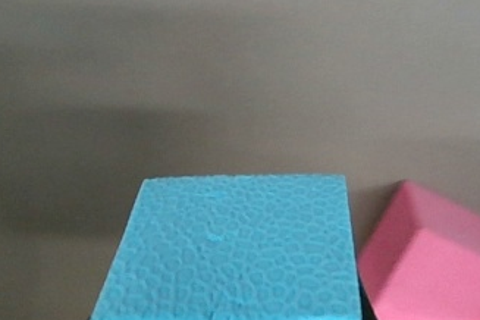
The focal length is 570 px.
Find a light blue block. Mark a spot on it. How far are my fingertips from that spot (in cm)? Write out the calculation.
Where the fingertips would meet: pixel (240, 289), depth ≈ 16.4 cm
Light blue block: pixel (226, 316), depth ≈ 11.5 cm
Ahead = object depth − fingertip depth = 11.5 − 16.4 = -4.9 cm
Right of the fingertips ≈ 0.0 cm
Down from the fingertips ≈ -1.2 cm
Distance = √(ahead² + right² + down²) = √((-4.9)² + 0.0² + (-1.2)²) = 5.0 cm
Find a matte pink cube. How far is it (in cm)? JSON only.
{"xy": [442, 270], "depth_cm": 26.0}
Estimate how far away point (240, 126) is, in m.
0.316
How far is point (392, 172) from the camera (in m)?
0.315
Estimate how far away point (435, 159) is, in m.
0.311
